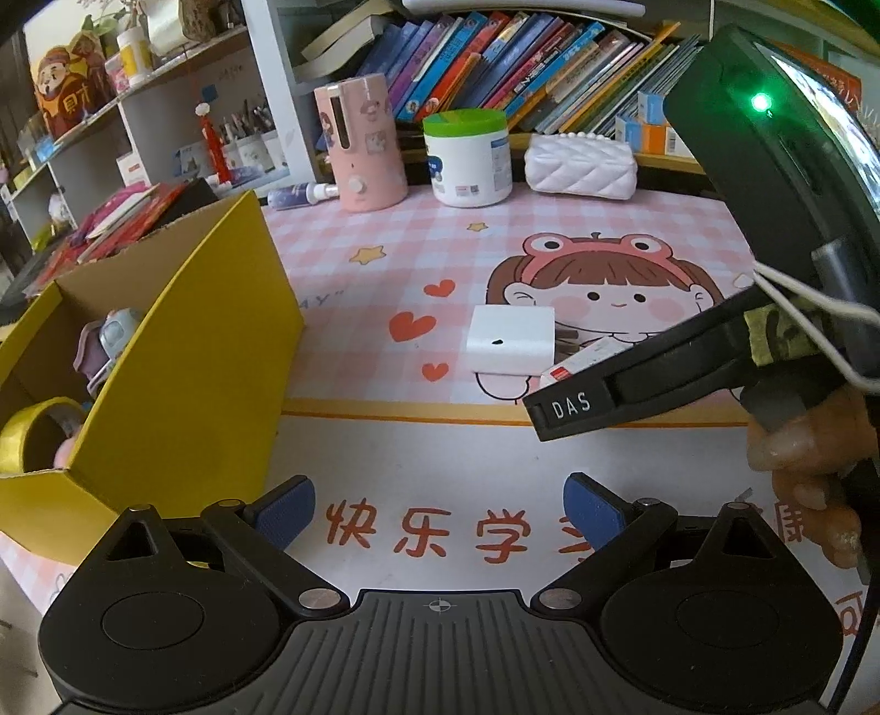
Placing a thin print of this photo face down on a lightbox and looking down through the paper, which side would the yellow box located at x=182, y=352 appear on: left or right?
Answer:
right
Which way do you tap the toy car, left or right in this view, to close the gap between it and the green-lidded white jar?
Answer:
right
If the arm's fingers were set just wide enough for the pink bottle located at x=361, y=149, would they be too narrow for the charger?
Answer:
no
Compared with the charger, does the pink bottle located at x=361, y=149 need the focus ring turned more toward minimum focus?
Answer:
no
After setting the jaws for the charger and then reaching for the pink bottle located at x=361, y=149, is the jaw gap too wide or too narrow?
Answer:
too narrow
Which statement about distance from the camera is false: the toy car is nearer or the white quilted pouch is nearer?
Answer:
the white quilted pouch is nearer
